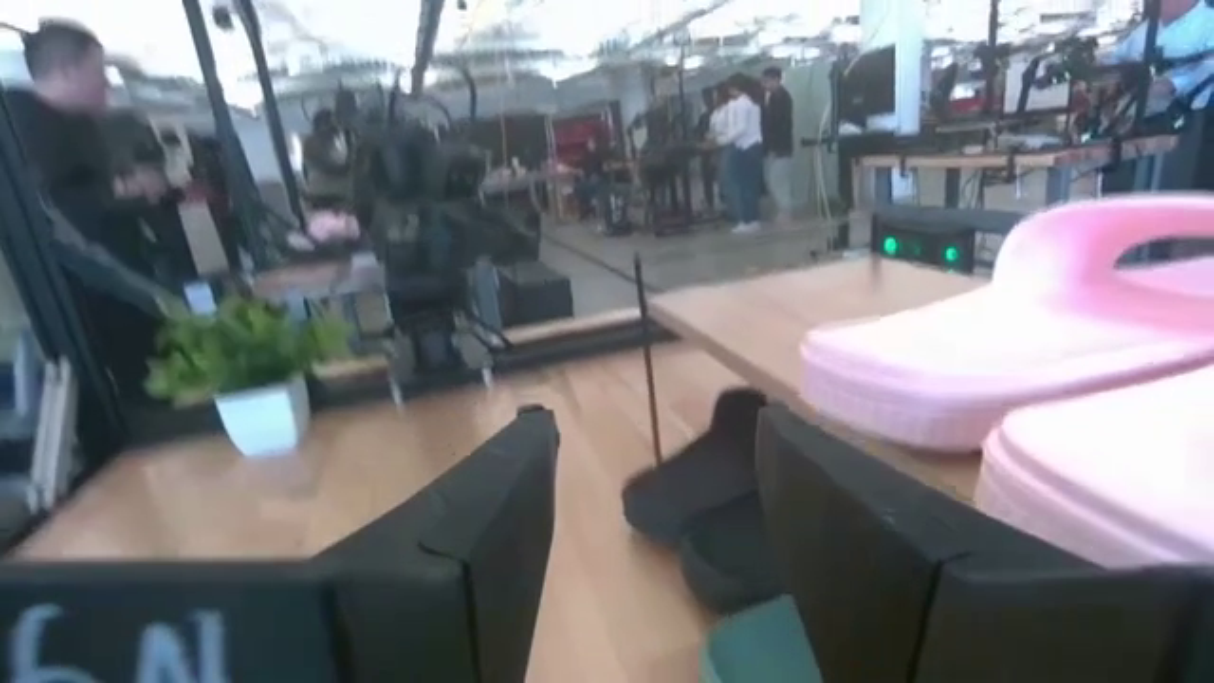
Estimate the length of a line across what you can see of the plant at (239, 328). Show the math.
Real span ≈ 9.3 cm
Opposite edges: (233, 296), (252, 387)
Apparent span = sqrt((252 - 233)^2 + (387 - 296)^2) = 93 px
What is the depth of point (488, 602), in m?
0.07
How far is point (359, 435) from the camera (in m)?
0.64
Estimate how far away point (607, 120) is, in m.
3.88
